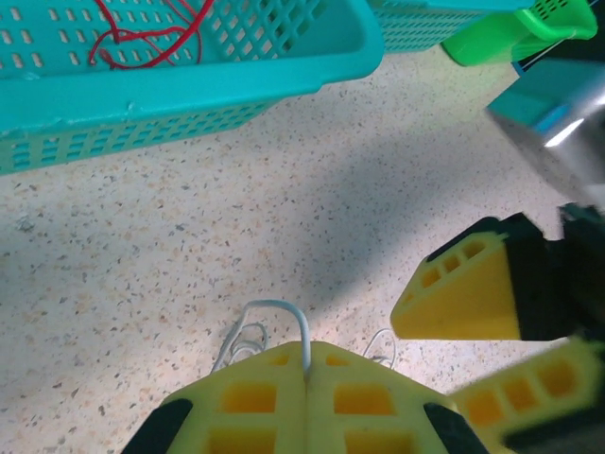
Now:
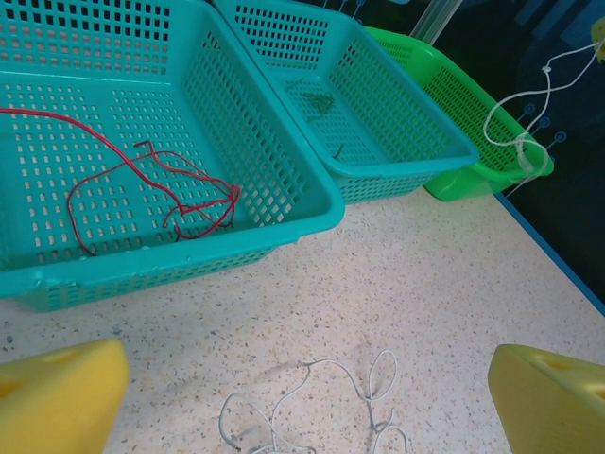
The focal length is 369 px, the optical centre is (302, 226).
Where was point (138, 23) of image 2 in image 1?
out of view
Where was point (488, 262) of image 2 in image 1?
[503, 144]
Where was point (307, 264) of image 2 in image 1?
[304, 134]
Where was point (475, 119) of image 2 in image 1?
out of view
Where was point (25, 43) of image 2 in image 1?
out of view
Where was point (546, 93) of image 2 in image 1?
out of view
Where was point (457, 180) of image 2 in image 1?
[489, 35]
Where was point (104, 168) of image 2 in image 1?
out of view
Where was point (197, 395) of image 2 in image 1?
[162, 315]
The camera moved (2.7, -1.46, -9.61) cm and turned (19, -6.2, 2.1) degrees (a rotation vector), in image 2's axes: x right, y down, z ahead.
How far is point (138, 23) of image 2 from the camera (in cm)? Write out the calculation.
Same point in image 1: out of view, so can't triangulate
Depth by eye ≈ 41.9 cm
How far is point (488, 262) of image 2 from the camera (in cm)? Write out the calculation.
Same point in image 1: (503, 144)
Lens distortion: small
Without the rotation = (503, 144) rotated by (-19, 6.2, -2.1) degrees = (552, 258)
Shift in x = 552 − 488 = 64 px
Pixels from centre = 552 − 302 = 250 px
Depth = (focal length × move right − pixels from centre × move ahead) / shift = (369 × 2.7 − 250 × (-9.61)) / 64 = (996.3 − (-2402.5)) / 64 = 3398.8 / 64 = 53.1 cm
